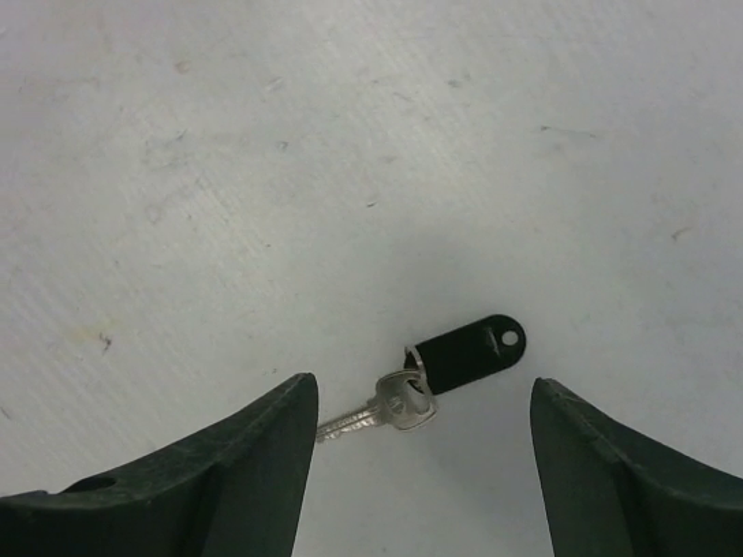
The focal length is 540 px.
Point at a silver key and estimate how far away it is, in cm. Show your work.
Position in the image: (404, 403)
Edge pixels: (320, 442), (428, 388)
Apparent size = sqrt((428 - 320)^2 + (442 - 388)^2) = 121 px
Physical size ≈ 4.9 cm
Distance = focal length * physical size / apparent size = 540 * 4.9 / 121 = 21.9 cm
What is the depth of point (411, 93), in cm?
19.2
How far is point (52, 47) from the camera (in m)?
0.186
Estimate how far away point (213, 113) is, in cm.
19.1
